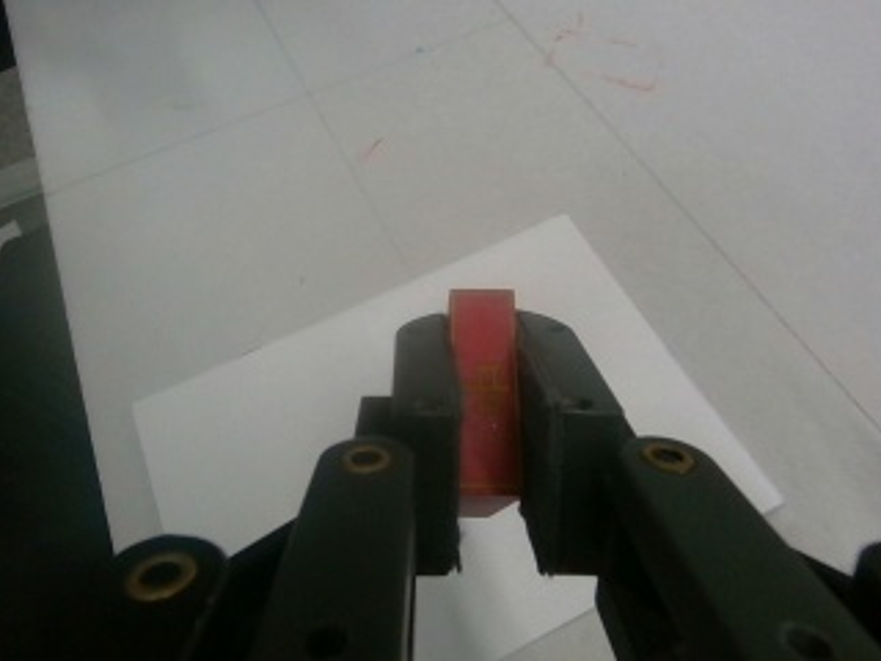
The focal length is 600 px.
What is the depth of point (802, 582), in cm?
5.2
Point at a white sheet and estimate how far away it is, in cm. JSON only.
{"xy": [257, 414], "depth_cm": 17.3}
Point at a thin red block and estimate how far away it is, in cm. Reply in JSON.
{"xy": [483, 395], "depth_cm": 9.5}
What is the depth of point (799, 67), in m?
0.227
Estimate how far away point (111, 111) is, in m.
0.238
